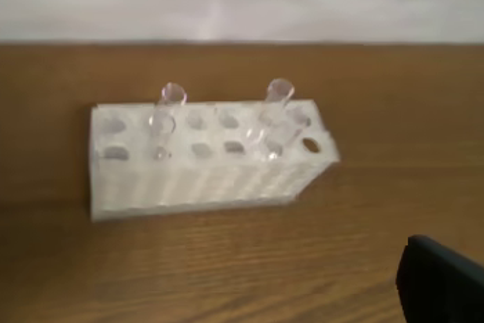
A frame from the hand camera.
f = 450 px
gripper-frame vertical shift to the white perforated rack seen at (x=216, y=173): 0.129 m down
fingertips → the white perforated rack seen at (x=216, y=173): 0.245 m
